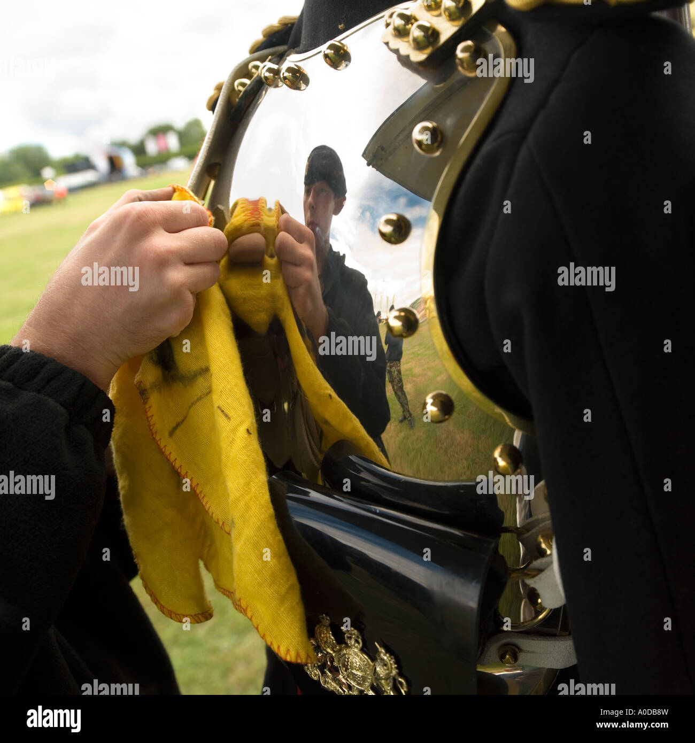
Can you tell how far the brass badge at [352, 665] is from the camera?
That's 741 millimeters.
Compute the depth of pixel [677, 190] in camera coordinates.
I'd estimate 580 millimeters.
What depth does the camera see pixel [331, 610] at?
740 millimeters from the camera.
